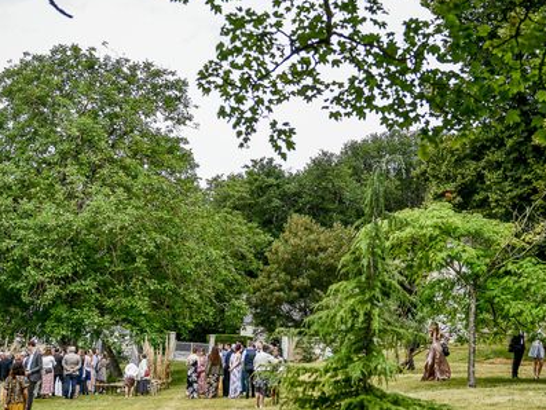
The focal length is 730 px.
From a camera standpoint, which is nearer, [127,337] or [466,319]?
[466,319]

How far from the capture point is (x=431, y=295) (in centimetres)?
2162

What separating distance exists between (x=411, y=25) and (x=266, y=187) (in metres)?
57.7

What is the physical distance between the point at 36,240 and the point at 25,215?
1791 millimetres

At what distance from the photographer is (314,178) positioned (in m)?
68.9

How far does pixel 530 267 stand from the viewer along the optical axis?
20782 mm

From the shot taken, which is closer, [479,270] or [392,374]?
[392,374]

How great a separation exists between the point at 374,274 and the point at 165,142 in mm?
19774

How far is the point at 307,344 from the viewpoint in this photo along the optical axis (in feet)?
43.5

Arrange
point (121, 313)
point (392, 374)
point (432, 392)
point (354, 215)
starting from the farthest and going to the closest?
point (354, 215) → point (121, 313) → point (432, 392) → point (392, 374)

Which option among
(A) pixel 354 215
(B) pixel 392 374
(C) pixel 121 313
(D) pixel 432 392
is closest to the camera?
(B) pixel 392 374

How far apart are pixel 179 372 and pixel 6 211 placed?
1896cm

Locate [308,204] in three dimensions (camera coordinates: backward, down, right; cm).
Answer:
(-6859, -7, 338)

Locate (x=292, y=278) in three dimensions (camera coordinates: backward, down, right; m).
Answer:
(-50.35, 5.05, 1.34)

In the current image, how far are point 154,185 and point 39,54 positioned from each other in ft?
24.8

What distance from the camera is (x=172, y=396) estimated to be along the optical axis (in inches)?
1093

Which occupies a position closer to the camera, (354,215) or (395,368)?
(395,368)

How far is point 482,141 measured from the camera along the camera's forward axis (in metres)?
29.9

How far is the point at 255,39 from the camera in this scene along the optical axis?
33.9 ft

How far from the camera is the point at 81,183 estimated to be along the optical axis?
95.1 feet

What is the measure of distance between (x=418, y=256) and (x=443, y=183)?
12.5 m

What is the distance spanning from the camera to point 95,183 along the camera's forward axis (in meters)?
28.7

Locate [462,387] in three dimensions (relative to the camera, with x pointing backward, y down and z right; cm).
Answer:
(-2108, 525, 548)
